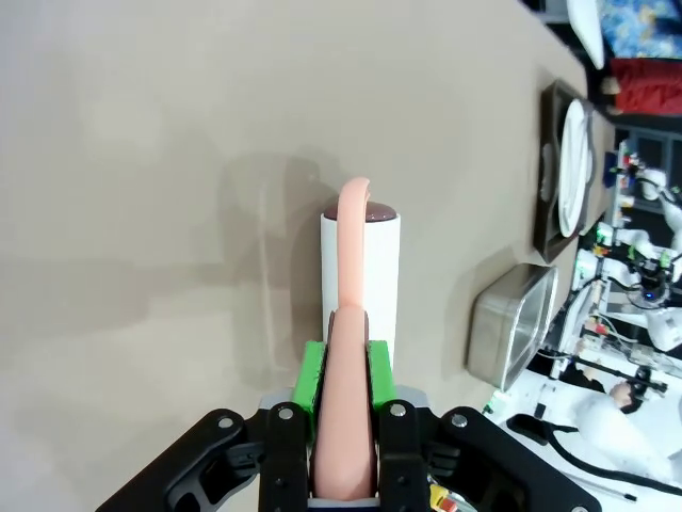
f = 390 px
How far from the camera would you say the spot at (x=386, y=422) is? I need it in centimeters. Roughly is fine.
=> The estimated depth of the spot at (x=386, y=422) from the camera is 10 cm.
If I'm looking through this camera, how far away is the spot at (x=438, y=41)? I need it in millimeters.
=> The range from the camera to the spot at (x=438, y=41) is 268 mm.
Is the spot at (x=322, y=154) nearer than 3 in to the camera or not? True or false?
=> False
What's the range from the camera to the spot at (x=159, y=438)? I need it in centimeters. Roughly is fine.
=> The z-distance from the camera to the spot at (x=159, y=438) is 17 cm.
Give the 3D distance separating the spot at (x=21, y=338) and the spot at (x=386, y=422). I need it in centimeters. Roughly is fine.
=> The distance from the spot at (x=21, y=338) to the spot at (x=386, y=422) is 14 cm.
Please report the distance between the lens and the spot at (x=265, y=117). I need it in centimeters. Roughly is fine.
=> Relative to the camera, the spot at (x=265, y=117) sits at a depth of 18 cm.
